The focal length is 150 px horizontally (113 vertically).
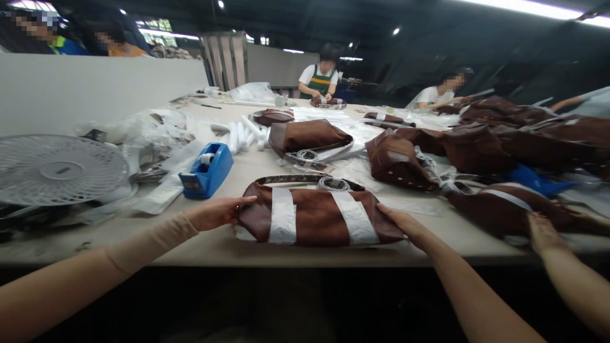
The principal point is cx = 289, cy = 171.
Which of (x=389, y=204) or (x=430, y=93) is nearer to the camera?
(x=389, y=204)

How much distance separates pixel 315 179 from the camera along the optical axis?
49.5 cm

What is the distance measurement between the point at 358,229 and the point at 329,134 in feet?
1.548

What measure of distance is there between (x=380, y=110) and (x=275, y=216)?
1948 millimetres

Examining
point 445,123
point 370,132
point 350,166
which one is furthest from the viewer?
point 445,123

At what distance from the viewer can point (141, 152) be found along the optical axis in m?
0.434

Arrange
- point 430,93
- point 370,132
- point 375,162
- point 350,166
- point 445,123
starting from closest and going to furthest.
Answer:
1. point 375,162
2. point 350,166
3. point 370,132
4. point 445,123
5. point 430,93

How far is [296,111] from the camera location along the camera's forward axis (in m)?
1.245

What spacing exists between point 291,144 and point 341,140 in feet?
0.755

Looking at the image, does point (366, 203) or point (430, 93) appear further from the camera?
point (430, 93)

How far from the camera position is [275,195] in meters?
0.351

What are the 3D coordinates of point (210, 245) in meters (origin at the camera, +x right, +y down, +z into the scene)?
(-0.151, 0.190, 0.294)

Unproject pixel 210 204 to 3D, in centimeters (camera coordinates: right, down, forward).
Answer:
(-14.0, 7.8, 27.4)

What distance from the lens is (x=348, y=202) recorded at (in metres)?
0.357

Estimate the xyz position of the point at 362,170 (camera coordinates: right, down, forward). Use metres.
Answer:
(0.285, -0.006, 0.589)

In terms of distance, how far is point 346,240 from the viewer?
278mm

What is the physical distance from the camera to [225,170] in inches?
19.56

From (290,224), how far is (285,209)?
4.3 centimetres

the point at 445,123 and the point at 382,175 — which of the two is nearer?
the point at 382,175

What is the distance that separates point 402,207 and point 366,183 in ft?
0.439

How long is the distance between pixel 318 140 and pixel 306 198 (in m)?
0.339

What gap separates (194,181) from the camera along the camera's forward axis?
362 millimetres

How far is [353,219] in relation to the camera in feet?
1.024
